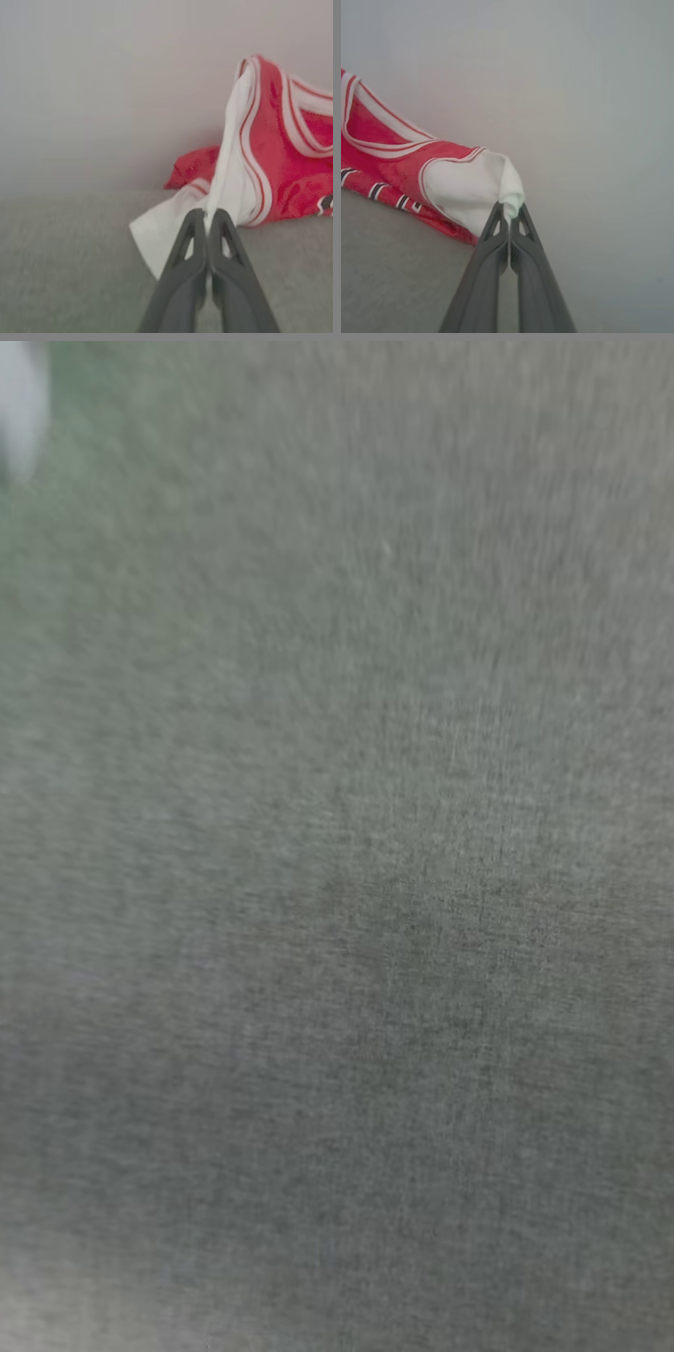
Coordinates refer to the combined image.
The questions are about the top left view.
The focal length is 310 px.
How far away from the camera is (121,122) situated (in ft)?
1.135

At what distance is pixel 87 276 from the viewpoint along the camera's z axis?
19.7 centimetres

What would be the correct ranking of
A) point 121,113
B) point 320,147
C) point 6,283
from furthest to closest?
point 121,113
point 320,147
point 6,283

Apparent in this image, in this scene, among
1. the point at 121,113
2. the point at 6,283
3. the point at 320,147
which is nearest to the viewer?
the point at 6,283

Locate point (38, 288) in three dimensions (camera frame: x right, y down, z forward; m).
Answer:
(-0.073, 0.071, 0.191)

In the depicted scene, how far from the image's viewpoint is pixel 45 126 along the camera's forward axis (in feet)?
1.152

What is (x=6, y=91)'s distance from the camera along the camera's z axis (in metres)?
0.334

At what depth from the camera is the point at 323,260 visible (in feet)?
0.668

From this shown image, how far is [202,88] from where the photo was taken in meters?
0.324

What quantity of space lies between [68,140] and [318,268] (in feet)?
0.925

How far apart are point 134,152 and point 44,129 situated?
9.6 centimetres

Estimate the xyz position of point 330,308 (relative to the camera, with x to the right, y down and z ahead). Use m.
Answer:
(0.097, 0.085, 0.173)

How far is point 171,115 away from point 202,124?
0.117 ft

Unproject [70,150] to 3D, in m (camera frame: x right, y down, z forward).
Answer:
(-0.106, -0.018, 0.369)

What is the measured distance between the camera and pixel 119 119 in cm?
34.4

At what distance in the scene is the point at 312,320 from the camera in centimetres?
16.7

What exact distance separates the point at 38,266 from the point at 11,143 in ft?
0.675

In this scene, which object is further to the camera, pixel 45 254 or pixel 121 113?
pixel 121 113

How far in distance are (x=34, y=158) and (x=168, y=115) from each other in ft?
0.535

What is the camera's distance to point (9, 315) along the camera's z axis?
0.179 m

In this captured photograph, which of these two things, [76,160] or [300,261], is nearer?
[300,261]

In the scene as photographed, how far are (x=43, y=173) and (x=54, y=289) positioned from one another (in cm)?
22.8

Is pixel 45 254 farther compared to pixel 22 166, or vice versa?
pixel 22 166
